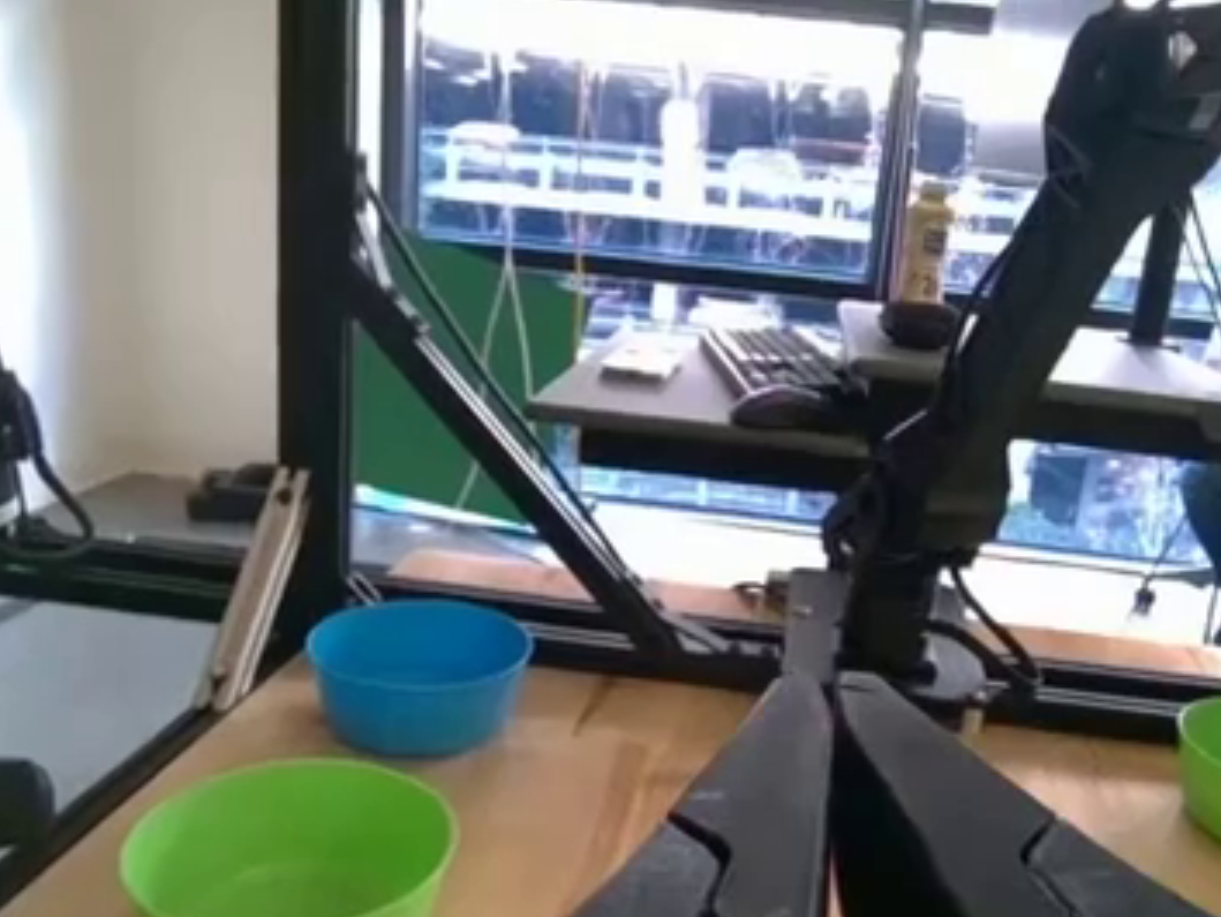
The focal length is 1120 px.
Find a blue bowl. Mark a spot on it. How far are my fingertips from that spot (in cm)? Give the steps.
Where the fingertips would meet: pixel (838, 719), depth ≈ 10.9 cm
Blue bowl: pixel (420, 659), depth ≈ 64.8 cm
Ahead = object depth - fingertip depth = 64.8 - 10.9 = 53.9 cm
Right of the fingertips ≈ -18.9 cm
Down from the fingertips ≈ 5.7 cm
Total distance = sqrt(ahead^2 + right^2 + down^2) = sqrt(53.9^2 + (-18.9)^2 + 5.7^2) = 57.4 cm
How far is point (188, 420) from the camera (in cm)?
349.1
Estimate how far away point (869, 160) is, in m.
3.296
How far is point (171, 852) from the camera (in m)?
0.427
